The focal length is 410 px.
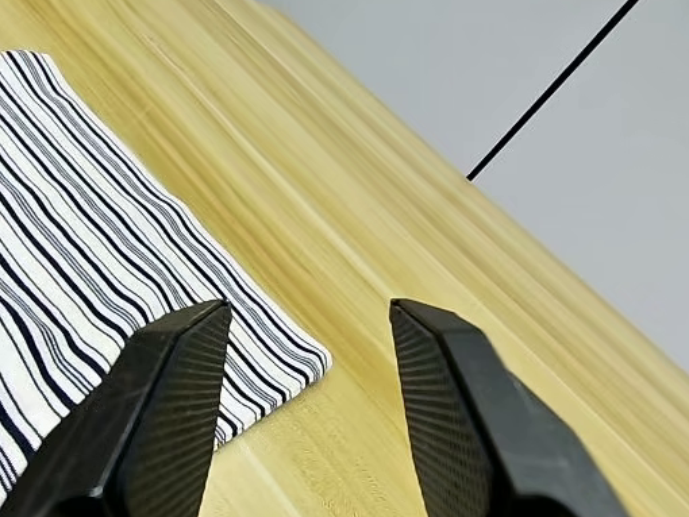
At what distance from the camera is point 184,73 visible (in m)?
0.45

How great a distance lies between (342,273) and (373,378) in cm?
10.1

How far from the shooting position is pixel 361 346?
0.951ft

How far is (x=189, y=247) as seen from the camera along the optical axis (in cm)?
26.3

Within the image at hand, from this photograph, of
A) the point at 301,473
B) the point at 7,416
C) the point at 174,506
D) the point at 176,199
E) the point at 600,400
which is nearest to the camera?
the point at 174,506

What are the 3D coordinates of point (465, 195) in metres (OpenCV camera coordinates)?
(0.208, -0.109, 0.735)

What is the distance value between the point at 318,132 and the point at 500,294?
308mm

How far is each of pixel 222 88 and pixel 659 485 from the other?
604 millimetres

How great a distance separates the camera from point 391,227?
1.536 feet

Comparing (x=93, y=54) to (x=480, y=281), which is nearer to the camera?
(x=93, y=54)

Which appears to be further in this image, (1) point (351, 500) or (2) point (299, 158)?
(2) point (299, 158)

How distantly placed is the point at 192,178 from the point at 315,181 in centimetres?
15.2

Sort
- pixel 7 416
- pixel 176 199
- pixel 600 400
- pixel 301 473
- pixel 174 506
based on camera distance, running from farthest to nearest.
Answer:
pixel 600 400 > pixel 176 199 > pixel 301 473 > pixel 7 416 > pixel 174 506

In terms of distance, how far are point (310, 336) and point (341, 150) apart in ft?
1.14

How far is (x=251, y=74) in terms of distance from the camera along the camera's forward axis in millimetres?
564

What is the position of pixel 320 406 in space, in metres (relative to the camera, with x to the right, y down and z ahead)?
(-0.014, 0.085, 0.230)

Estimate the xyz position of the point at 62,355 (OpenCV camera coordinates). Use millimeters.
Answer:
(-122, 42, 169)

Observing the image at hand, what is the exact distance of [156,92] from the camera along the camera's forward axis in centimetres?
38.2

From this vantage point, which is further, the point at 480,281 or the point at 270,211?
the point at 480,281

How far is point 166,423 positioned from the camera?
0.06 metres

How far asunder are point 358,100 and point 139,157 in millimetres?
555

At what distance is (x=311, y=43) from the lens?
889 millimetres

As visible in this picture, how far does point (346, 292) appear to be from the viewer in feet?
1.08
